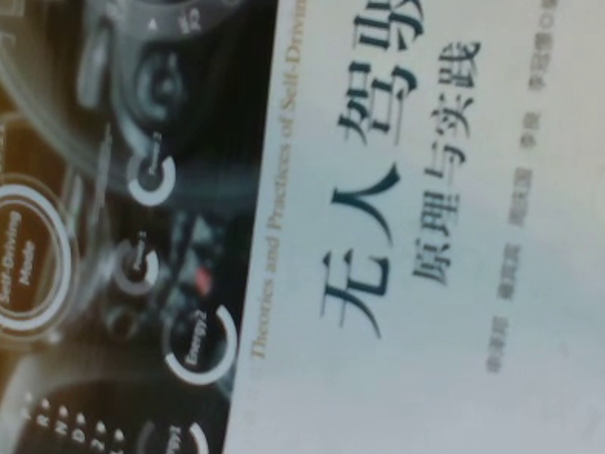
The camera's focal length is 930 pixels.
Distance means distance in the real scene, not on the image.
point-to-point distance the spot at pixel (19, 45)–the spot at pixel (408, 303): 13.0 cm
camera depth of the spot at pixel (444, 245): 18.2 cm
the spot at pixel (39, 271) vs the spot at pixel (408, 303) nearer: the spot at pixel (408, 303)
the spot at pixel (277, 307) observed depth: 20.6 cm
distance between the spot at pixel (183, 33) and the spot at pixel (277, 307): 6.7 cm
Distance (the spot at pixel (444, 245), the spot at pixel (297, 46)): 5.4 cm
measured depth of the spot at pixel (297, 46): 19.9 cm
